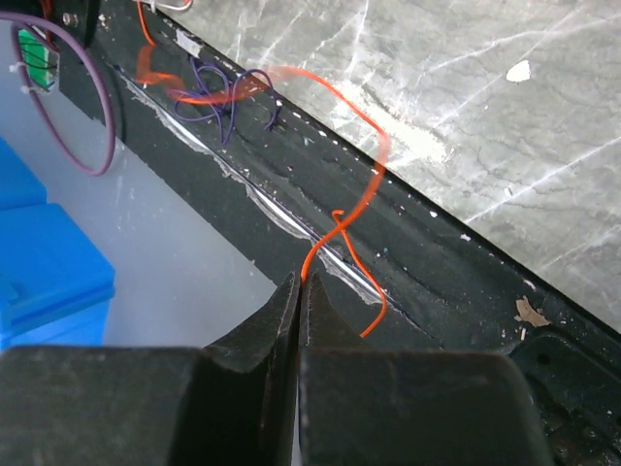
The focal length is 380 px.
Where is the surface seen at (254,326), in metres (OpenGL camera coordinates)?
(-0.015, -0.022, -0.089)

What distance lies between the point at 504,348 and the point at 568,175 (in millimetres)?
94

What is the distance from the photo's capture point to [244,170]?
277mm

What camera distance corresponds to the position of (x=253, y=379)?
43 millimetres

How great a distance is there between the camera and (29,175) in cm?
47.2

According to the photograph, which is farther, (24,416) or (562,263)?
(562,263)

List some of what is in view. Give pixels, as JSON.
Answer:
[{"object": "hair-thin orange wire", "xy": [371, 188]}]

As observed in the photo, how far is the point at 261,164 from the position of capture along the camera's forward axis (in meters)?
0.267

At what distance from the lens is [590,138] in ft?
0.533

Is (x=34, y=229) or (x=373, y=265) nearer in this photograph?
(x=373, y=265)

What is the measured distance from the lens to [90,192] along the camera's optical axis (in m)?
0.407

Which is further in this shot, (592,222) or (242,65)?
(242,65)

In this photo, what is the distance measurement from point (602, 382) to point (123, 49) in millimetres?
401

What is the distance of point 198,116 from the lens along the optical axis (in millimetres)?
290

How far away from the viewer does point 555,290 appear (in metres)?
0.186

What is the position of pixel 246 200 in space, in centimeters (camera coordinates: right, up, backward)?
(-5.2, 2.2, -27.9)

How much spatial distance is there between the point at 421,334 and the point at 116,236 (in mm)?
328

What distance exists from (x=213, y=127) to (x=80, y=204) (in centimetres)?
24.4
